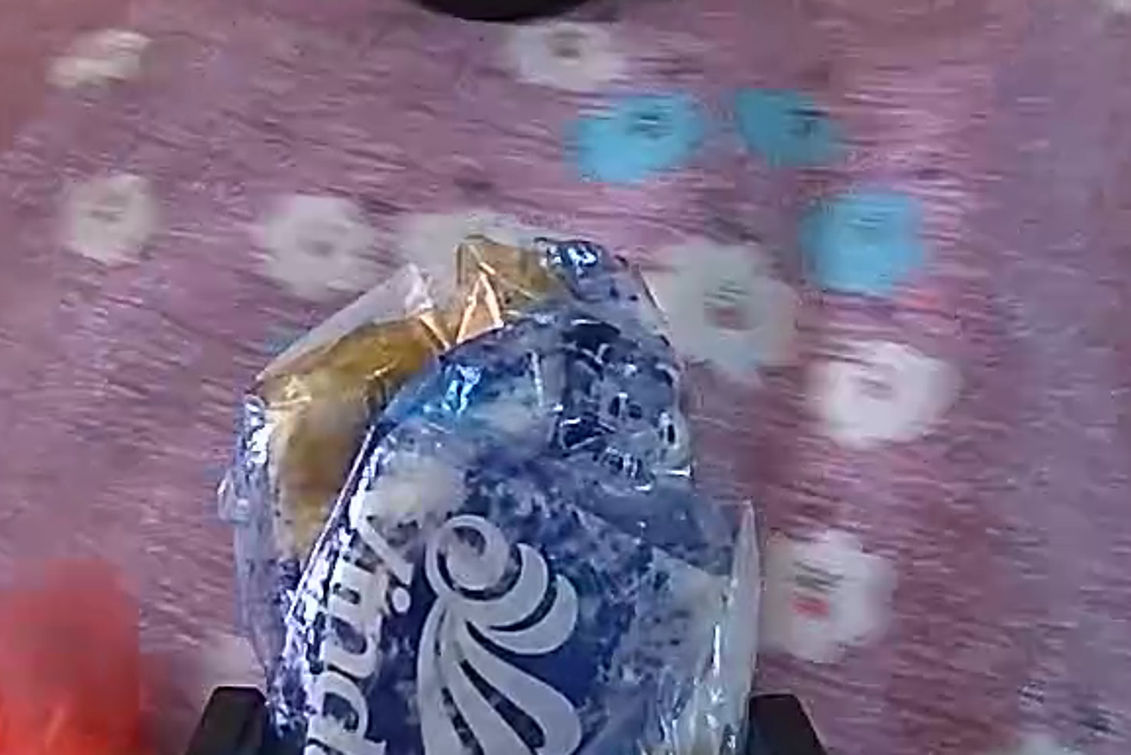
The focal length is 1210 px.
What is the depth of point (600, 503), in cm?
10.0
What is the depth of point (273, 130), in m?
0.191
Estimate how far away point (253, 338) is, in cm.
17.1
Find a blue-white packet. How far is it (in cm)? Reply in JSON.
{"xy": [510, 677], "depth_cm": 9.5}
